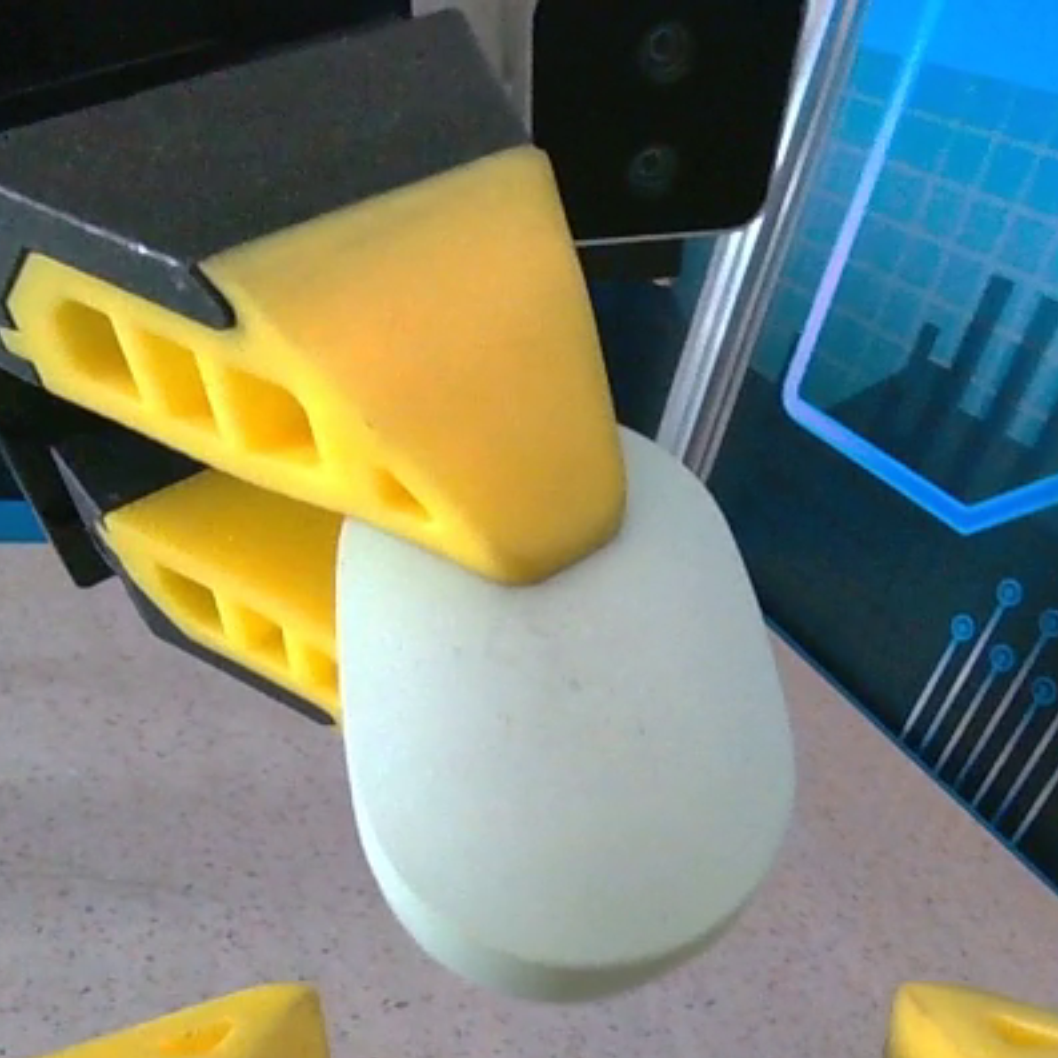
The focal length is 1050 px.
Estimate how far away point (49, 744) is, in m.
0.504
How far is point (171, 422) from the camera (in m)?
0.104
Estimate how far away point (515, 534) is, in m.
0.092
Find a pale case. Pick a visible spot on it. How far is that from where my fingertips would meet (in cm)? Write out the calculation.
Where the fingertips would meet: at (605, 1037), depth ≈ 9.3 cm
Pale case: at (566, 750), depth ≈ 8.9 cm
Ahead = object depth − fingertip depth = 8.9 − 9.3 = -0.4 cm
Right of the fingertips ≈ -0.3 cm
Down from the fingertips ≈ -2.6 cm
Distance = √(ahead² + right² + down²) = √((-0.4)² + (-0.3)² + (-2.6)²) = 2.6 cm
